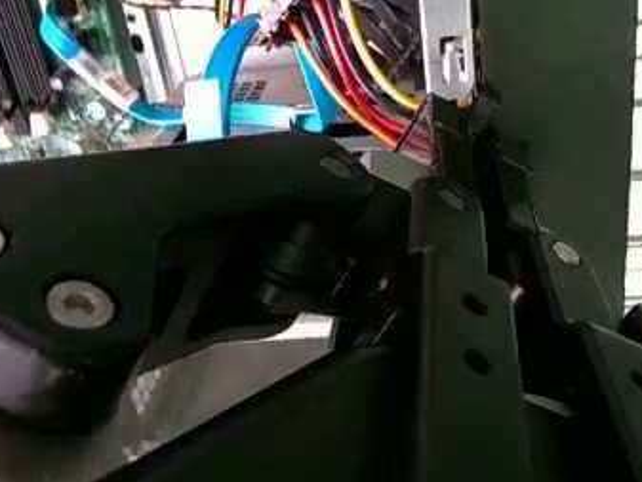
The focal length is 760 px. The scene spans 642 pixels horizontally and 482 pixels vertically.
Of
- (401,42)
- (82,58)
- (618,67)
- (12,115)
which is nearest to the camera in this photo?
(618,67)

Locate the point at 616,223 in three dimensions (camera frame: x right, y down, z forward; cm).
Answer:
(7.7, -0.4, 18.8)

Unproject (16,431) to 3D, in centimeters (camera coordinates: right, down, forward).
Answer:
(-2.7, 1.7, 7.2)

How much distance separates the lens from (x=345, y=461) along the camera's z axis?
0.239ft

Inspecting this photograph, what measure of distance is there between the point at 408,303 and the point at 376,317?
15 mm

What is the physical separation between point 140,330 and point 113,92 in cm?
24.7

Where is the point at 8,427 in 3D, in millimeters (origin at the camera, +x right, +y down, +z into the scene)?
(-27, 16, 72)

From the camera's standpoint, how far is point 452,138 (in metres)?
0.146

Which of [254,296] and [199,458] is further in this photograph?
[254,296]

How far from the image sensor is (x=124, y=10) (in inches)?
13.66

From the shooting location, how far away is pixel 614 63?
166 millimetres

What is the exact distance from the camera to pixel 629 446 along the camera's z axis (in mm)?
78

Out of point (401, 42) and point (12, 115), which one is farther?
point (12, 115)

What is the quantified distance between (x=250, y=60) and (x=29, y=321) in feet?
0.968

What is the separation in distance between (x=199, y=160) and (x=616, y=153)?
4.65 inches

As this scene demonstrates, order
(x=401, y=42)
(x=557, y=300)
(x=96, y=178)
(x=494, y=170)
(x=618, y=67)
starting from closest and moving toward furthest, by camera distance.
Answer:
(x=96, y=178)
(x=557, y=300)
(x=494, y=170)
(x=618, y=67)
(x=401, y=42)

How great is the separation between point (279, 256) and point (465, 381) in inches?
1.56

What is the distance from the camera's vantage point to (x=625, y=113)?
172 mm

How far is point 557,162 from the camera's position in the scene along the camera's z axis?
18.1 cm

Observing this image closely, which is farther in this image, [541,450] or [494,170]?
[494,170]

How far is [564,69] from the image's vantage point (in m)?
0.169

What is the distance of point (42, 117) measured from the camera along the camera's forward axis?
349mm
